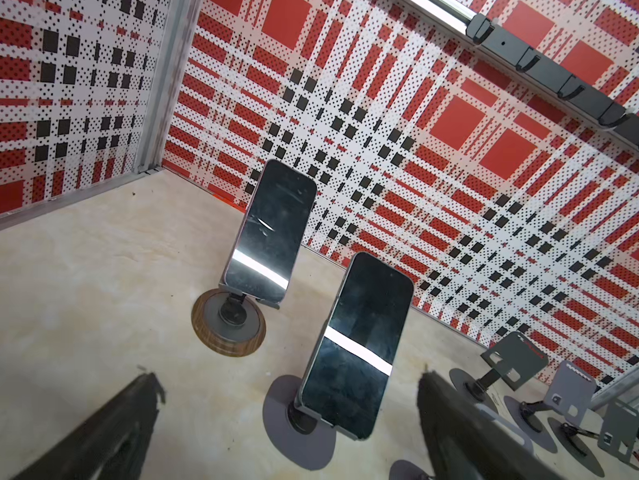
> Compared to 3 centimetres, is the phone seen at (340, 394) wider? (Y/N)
Y
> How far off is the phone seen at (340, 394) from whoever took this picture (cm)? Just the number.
23.9
